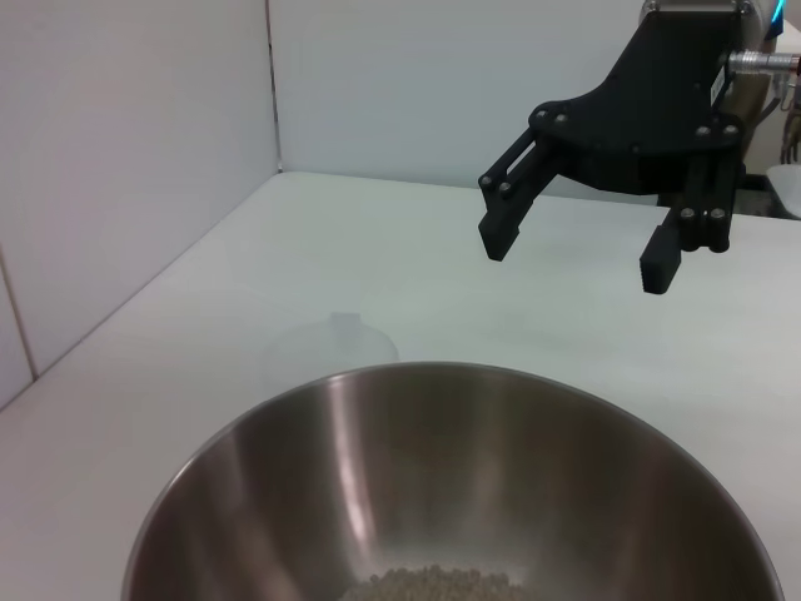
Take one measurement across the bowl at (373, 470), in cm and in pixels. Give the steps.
Real size ~ 21.0 cm
Edge pixels: (172, 482), (715, 482)
Size in the image = 715 - 172 = 543 px
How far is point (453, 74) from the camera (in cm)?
74.8
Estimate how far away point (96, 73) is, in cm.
52.1
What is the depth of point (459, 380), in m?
0.365
